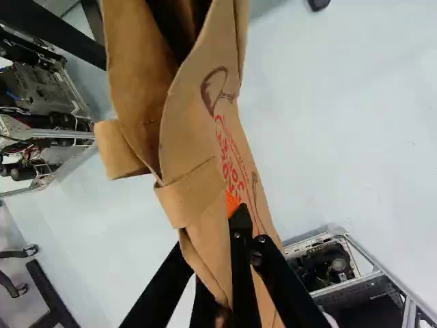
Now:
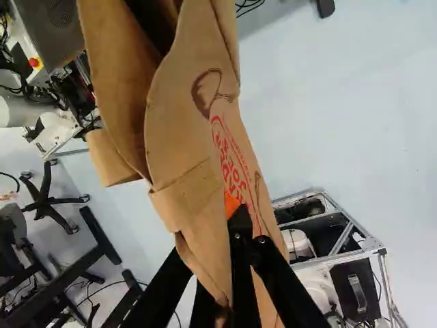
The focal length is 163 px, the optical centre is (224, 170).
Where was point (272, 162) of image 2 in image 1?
[269, 194]
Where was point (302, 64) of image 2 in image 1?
[297, 68]
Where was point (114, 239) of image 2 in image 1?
[69, 303]
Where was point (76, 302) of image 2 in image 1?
out of view
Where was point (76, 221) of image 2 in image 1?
[22, 279]
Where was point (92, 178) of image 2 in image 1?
[39, 224]
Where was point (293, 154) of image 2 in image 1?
[296, 181]
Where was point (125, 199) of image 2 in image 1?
[80, 250]
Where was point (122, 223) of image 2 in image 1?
[78, 282]
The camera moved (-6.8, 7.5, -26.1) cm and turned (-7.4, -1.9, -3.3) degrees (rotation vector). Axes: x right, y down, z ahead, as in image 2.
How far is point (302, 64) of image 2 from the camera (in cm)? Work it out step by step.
Match in image 1: (297, 68)
Lens distortion: small
Without the rotation = (297, 68) rotated by (7.4, 1.9, 3.3) degrees = (318, 39)
Disparity in y = 39 − 64 = -25 px
Pixels from centre = 39 − 170 = -131 px
Depth = (focal length × move down − pixels from centre × move ahead) / disparity = (163 × 7.5 − (-131) × (-26.1)) / (-25) = (1222.5 − 3419.1) / (-25) = -2196.6 / (-25) = 87.9 cm
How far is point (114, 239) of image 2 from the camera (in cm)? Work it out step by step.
Match in image 1: (69, 303)
Lens distortion: too large to triangulate
Estimated depth ≈ 143.8 cm
